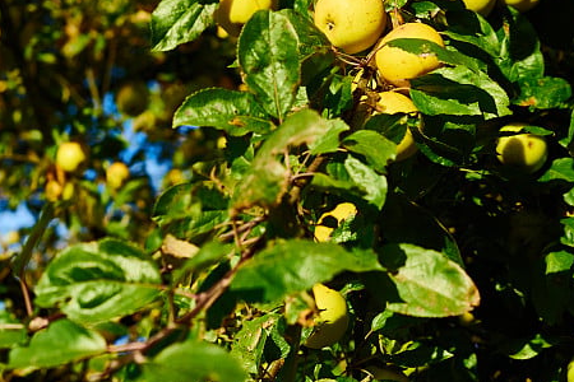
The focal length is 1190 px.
The green leaf at (296, 271), length end to end?
A. 1.3 cm B. 4.6 cm C. 8.7 cm D. 2.5 cm
C. 8.7 cm
